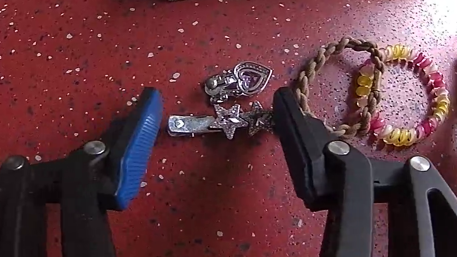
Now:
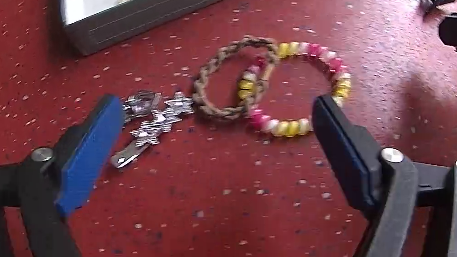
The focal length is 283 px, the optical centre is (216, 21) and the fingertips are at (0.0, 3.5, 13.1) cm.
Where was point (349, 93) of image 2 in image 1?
[447, 111]
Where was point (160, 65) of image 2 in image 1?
[268, 35]
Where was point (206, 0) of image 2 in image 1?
out of view
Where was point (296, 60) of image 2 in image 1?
[406, 67]
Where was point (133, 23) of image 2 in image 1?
out of view
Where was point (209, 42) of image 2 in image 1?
[322, 22]
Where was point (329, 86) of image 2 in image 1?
[427, 98]
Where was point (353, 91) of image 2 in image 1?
[447, 110]
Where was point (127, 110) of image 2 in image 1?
[229, 85]
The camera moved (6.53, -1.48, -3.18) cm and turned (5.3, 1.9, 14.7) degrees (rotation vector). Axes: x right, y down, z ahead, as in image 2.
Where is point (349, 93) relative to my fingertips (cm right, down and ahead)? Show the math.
In image 1: (447, 111)
Lens distortion: too large to triangulate
Depth by eye ≈ 16.0 cm
Right of the camera ≈ 8.4 cm
Down from the camera ≈ 4.6 cm
From the fingertips = (right, down, depth) − fingertips = (8.4, 4.6, 16.0) − (0.0, 3.5, 13.1) = (8.4, 1.1, 2.9) cm
Between the fingers? no
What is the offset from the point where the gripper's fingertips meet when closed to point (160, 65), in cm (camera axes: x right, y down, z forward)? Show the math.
In image 1: (268, 35)
Lens distortion: small
Corrected for the turn = (268, 35) rotated by (-5.3, -1.9, -14.7) degrees = (264, 48)
Disparity in x = 264 − 160 = 104 px
Pixels from centre = 264 − 216 = 48 px
Depth = (focal length × move right − pixels from centre × move ahead) ÷ disparity = (283 × 6.53 − 48 × (-3.18)) ÷ 104 = (1847.99 − (-152.64)) ÷ 104 = 2000.63 ÷ 104 = 19.2 cm
Right of the camera = (x − centre x) × depth ÷ focal length = (160 − 216) × 19.2 ÷ 283 = -3.8 cm
Down from the camera = (y − centre y) × depth ÷ focal length = (65 − 21) × 19.2 ÷ 283 = 3.0 cm
From the fingertips = (right, down, depth) − fingertips = (-3.8, 3.0, 19.2) − (0.0, 3.5, 13.1) = (-3.8, -0.5, 6.1) cm
Between the fingers? no
